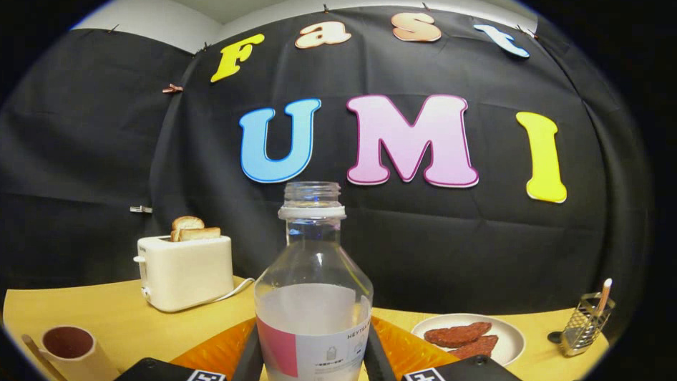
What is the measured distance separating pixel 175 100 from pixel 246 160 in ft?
2.518

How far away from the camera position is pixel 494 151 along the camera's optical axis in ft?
1.644

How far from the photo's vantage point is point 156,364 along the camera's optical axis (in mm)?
44

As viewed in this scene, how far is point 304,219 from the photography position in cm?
10.3

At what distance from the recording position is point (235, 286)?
52.9cm

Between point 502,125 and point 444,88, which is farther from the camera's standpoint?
point 444,88

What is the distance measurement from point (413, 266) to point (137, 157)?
125.3 cm

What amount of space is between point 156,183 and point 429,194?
113.4 cm

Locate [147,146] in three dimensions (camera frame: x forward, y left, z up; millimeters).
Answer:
(864, 925, 299)

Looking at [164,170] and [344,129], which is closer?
[344,129]

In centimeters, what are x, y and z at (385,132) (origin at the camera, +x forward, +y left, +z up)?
(59.6, -12.4, 17.9)

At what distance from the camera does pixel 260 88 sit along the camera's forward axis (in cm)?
77.1

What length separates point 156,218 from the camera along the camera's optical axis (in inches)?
34.24

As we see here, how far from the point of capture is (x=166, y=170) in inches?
35.45

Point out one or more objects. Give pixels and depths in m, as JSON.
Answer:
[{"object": "uncapped bottle", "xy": [313, 314], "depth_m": 0.085}]

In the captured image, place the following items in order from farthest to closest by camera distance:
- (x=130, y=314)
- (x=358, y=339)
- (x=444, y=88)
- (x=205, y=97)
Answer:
1. (x=205, y=97)
2. (x=444, y=88)
3. (x=130, y=314)
4. (x=358, y=339)

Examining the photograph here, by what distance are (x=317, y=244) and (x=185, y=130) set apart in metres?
1.113

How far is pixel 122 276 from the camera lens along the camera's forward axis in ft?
2.154
